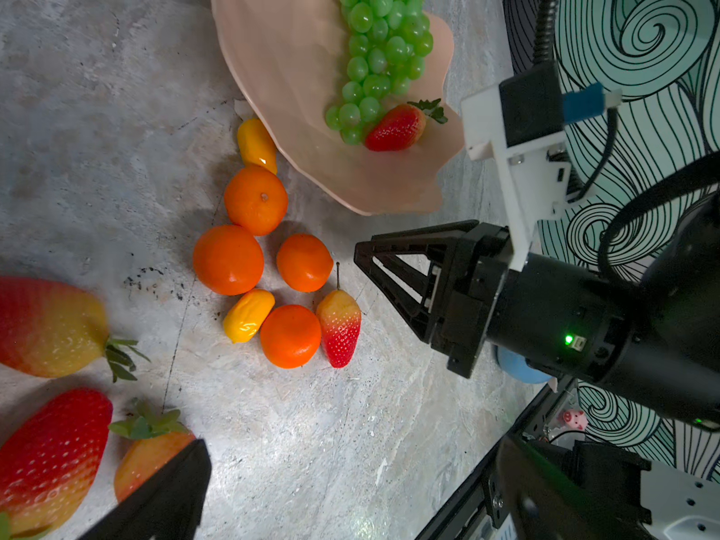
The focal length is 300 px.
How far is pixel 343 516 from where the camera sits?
0.252 m

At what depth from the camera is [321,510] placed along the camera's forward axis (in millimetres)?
240

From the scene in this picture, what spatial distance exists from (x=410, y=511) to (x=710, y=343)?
29.1cm

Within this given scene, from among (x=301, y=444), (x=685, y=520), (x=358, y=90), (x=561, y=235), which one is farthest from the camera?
(x=561, y=235)

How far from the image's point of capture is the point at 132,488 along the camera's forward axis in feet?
0.482

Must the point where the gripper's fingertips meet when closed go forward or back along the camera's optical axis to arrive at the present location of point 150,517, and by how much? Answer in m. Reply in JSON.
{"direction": "back", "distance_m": 0.027}

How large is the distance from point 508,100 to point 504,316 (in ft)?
0.343

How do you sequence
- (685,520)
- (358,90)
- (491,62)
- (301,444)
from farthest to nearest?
(491,62)
(685,520)
(358,90)
(301,444)

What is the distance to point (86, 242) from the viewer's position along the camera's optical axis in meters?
0.166

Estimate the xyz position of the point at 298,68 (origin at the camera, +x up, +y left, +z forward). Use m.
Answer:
(0.161, 0.053, 0.264)

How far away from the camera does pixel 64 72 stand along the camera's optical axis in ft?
0.553

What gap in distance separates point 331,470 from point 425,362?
14.5 cm

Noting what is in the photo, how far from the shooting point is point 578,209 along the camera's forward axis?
0.613 metres

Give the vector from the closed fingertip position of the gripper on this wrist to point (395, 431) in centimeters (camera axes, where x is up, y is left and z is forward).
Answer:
(-9.8, -3.7, 20.7)

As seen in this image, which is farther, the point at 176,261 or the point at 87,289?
the point at 176,261

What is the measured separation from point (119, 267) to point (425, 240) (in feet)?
0.597

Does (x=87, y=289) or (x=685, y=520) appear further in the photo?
(x=685, y=520)

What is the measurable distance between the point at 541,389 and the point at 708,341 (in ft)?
1.648

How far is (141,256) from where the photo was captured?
0.182 meters

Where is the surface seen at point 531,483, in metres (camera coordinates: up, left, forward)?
(-0.051, -0.044, 0.077)

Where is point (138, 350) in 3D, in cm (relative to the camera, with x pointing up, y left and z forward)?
(-4.4, 13.1, 17.6)

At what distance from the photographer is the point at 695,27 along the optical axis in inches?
18.64

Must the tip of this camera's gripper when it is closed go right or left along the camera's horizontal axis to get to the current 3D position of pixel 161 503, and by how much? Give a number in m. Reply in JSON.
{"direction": "left", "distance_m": 0.044}

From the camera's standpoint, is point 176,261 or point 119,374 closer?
point 119,374

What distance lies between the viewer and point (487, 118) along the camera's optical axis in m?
0.160

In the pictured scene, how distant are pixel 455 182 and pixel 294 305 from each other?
30.0 cm

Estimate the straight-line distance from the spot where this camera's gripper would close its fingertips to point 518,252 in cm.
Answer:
12.4
